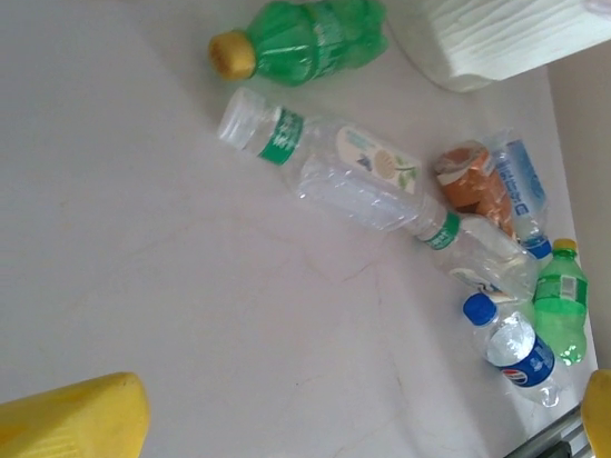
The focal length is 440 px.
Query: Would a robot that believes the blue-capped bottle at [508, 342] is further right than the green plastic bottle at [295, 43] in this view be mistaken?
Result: No
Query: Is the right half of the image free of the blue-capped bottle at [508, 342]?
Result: No
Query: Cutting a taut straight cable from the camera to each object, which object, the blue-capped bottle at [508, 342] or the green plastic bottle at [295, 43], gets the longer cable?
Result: The blue-capped bottle
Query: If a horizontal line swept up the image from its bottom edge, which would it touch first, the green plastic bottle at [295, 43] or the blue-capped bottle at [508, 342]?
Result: The blue-capped bottle
